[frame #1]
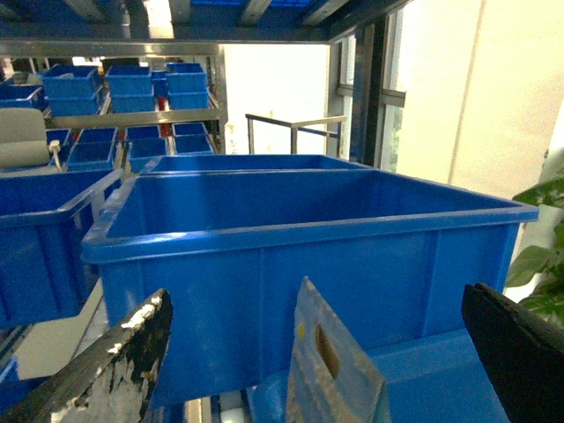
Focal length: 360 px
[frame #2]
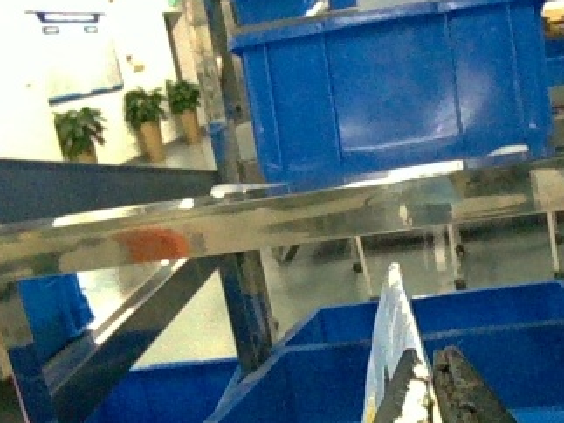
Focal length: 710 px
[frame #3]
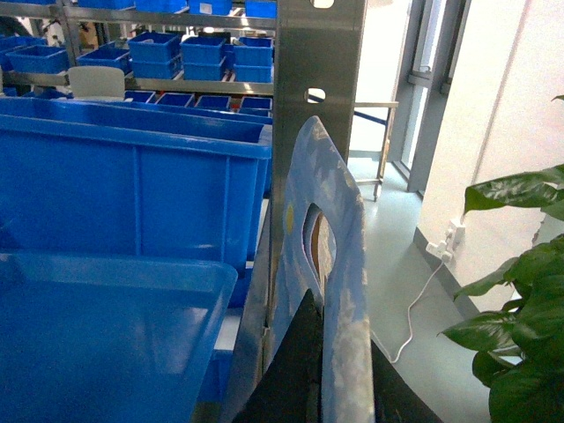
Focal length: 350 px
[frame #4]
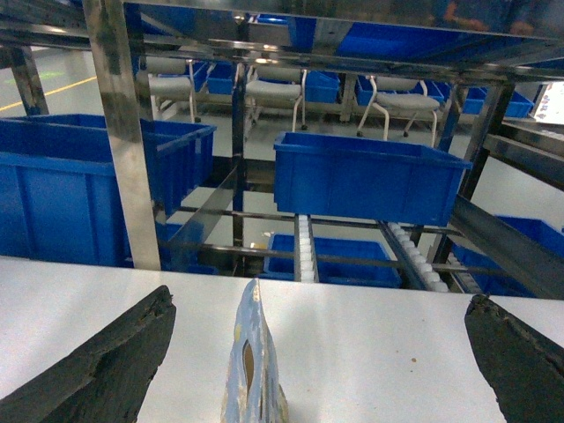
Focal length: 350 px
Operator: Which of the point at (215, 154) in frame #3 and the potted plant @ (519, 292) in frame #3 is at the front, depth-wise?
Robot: point at (215, 154) in frame #3
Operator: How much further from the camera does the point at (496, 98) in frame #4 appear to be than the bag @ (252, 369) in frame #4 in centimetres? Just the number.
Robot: 77.5
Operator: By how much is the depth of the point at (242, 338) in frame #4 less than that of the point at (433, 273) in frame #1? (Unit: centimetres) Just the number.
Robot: 15.0
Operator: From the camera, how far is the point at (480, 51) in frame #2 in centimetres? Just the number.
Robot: 74.0
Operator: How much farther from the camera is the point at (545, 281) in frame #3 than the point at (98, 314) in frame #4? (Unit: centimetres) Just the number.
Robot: 38.5
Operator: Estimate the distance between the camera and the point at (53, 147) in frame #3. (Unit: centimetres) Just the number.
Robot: 37.5
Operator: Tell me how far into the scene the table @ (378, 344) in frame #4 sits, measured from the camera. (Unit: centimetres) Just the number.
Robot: 39.9
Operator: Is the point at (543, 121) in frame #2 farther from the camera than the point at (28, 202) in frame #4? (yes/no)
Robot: Yes
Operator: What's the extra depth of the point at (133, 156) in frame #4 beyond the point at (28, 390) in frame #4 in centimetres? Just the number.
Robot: 33.2
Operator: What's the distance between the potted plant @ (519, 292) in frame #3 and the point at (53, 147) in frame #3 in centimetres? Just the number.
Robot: 103.2
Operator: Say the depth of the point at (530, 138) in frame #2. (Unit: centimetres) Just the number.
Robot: 74.1
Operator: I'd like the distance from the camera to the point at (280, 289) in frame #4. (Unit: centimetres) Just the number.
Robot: 46.5
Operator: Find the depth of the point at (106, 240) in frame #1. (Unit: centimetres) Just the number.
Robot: 27.3
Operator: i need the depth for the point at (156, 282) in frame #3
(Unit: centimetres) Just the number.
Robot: 40.1
